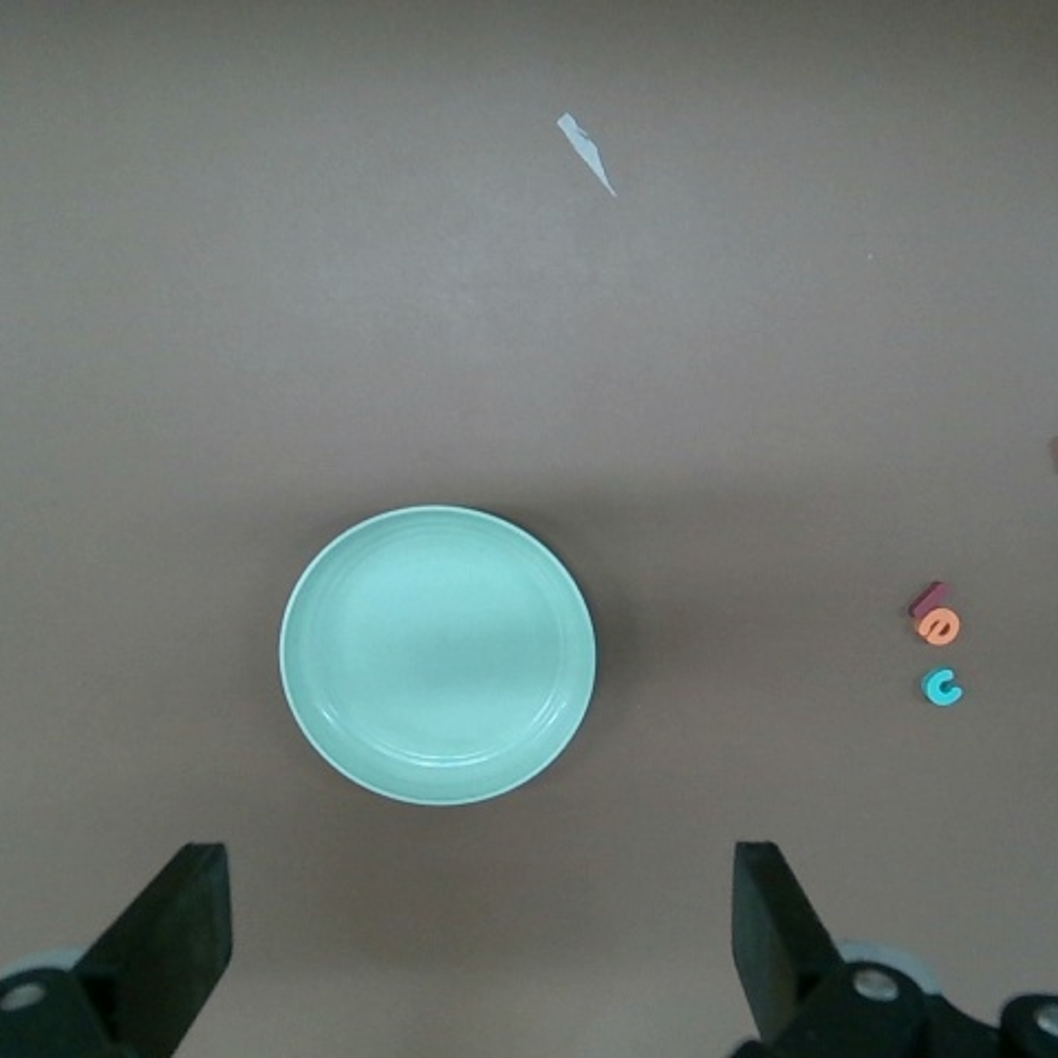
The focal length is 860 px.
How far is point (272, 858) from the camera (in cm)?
58.4
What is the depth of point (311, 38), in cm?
48.5
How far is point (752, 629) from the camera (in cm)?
56.1
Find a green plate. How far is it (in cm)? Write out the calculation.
Location: (435, 629)
Opposite edges: (281, 655), (594, 655)
Apparent span = 594 - 281 = 313 px
Actual span ~ 19.7 cm
Depth = focal length * actual span / apparent span = 860 * 19.7 / 313 = 54.1 cm
